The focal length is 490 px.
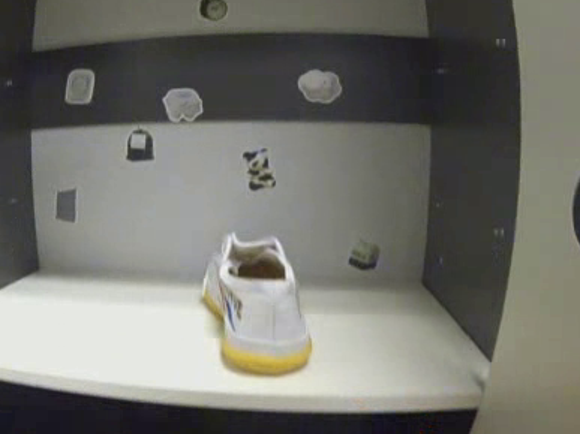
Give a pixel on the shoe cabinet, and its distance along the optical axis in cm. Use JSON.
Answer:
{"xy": [198, 350], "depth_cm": 36.0}

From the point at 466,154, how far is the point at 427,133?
129 millimetres

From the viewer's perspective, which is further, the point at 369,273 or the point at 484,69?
the point at 369,273

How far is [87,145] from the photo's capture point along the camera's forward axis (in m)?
0.559

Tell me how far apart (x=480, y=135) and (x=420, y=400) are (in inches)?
10.01

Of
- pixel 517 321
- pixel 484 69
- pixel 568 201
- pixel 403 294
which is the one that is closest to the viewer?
pixel 568 201

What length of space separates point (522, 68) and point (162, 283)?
453 mm

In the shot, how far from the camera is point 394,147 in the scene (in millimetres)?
554

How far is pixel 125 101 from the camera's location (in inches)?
21.63

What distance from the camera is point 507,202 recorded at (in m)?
0.339

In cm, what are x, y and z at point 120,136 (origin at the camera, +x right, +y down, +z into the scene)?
(-20.6, -11.4, 55.7)

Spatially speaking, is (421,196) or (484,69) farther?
(421,196)

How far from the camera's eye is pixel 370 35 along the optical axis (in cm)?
53.2

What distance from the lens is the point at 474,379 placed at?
31.3 centimetres

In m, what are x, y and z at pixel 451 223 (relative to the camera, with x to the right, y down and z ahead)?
(0.168, 0.006, 0.476)

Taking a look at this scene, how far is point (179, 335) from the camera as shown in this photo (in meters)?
0.390

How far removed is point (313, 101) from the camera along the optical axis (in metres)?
0.548

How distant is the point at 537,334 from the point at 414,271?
34.0 centimetres
